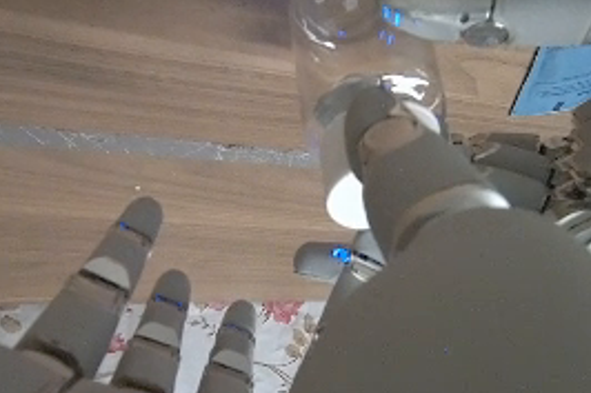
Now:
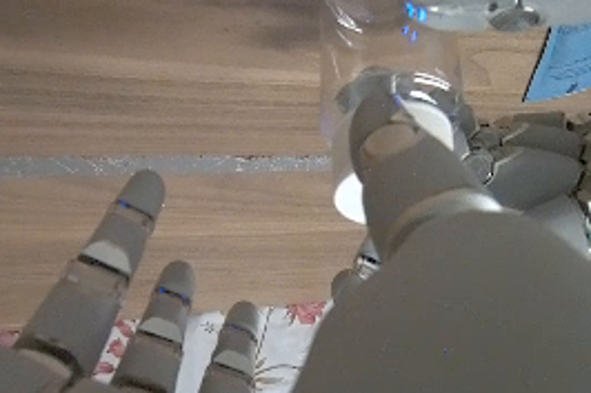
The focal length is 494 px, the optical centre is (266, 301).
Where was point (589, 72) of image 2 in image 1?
[576, 91]
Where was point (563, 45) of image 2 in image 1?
[551, 61]
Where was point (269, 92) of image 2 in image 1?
[254, 79]
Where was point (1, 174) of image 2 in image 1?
out of view
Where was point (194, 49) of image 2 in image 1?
[176, 27]
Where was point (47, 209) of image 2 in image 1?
[16, 181]
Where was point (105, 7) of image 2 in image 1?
out of view
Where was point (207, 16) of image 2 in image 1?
out of view
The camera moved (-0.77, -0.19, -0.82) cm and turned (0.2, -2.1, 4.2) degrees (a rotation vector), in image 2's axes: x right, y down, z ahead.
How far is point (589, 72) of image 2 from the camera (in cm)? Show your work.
Same point in image 1: (576, 91)
Lens distortion: small, but non-square pixels can throw off triangulation
Estimated depth ≈ 35.8 cm
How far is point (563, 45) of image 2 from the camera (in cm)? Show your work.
Same point in image 1: (551, 61)
Lens distortion: small, but non-square pixels can throw off triangulation
Estimated depth ≈ 33.0 cm
